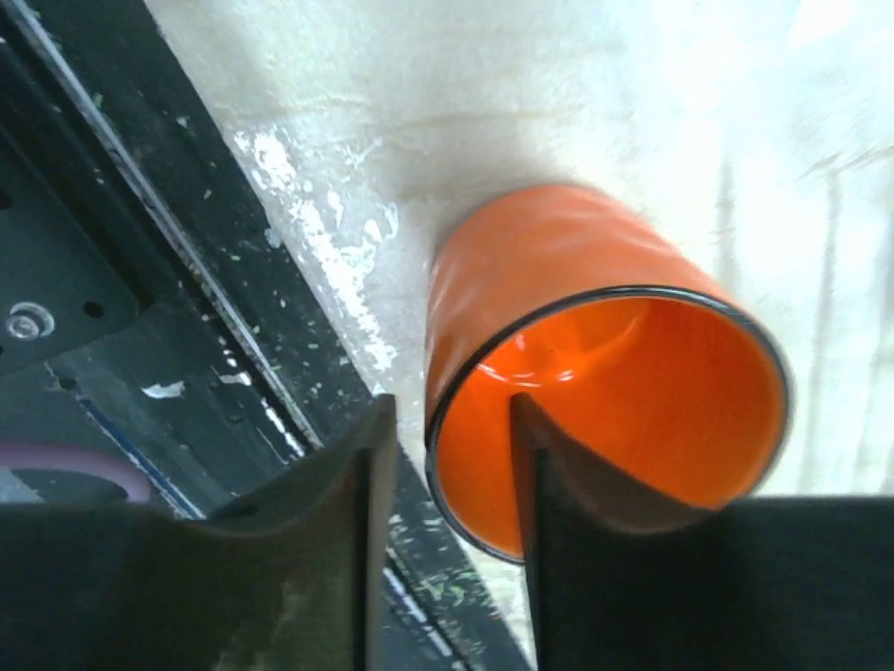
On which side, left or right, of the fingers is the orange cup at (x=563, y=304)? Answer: right
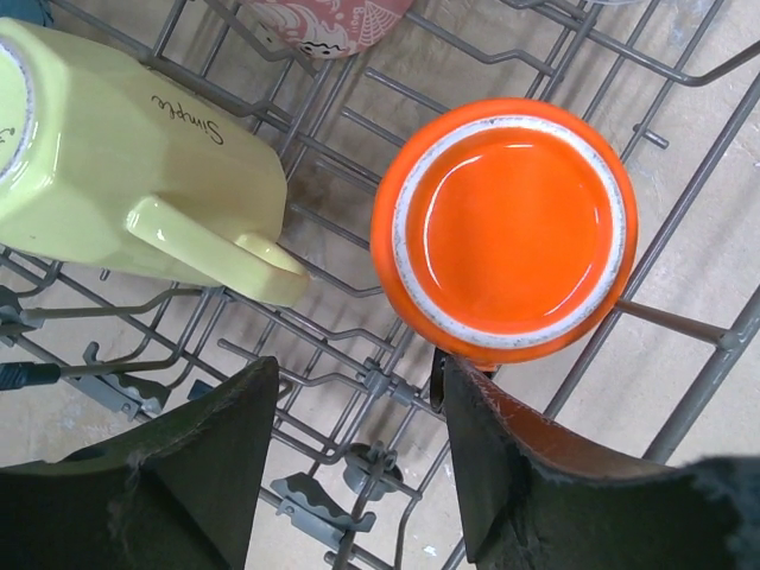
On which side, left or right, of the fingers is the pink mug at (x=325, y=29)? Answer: left
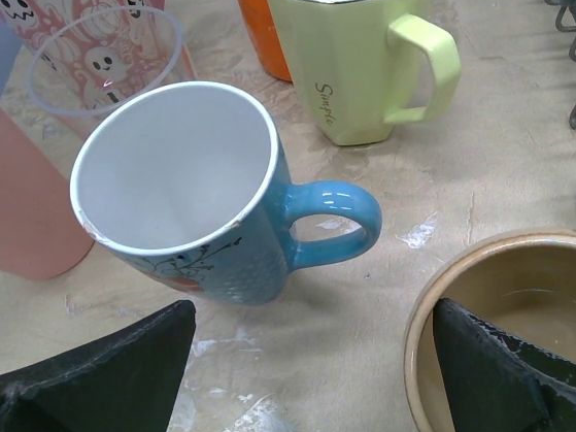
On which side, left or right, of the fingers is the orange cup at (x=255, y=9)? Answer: left
